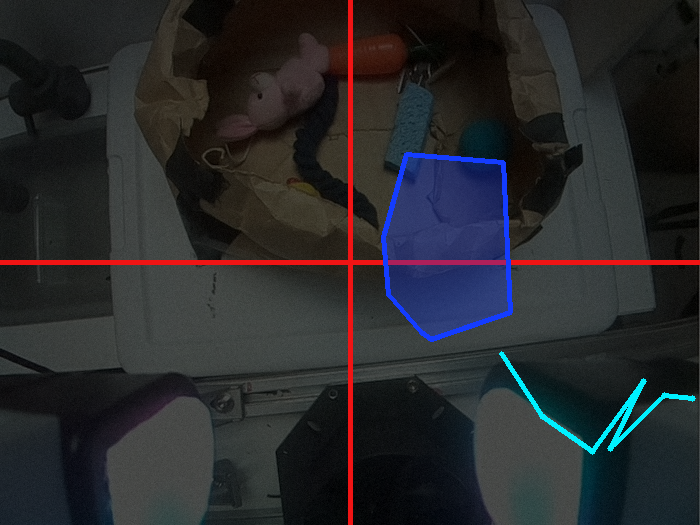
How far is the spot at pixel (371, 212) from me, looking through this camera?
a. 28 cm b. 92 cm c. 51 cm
a
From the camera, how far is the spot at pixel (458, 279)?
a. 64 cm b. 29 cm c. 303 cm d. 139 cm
b
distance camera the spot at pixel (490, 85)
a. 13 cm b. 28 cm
b
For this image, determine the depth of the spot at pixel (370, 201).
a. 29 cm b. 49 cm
a
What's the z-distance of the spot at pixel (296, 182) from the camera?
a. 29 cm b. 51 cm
a
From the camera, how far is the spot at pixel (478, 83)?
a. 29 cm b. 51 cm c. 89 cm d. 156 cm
a
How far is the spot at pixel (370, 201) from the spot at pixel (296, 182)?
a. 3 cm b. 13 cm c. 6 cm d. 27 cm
c
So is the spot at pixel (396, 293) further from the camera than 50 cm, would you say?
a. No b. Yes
a
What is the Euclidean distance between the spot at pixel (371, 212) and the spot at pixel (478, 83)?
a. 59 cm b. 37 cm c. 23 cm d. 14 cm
d
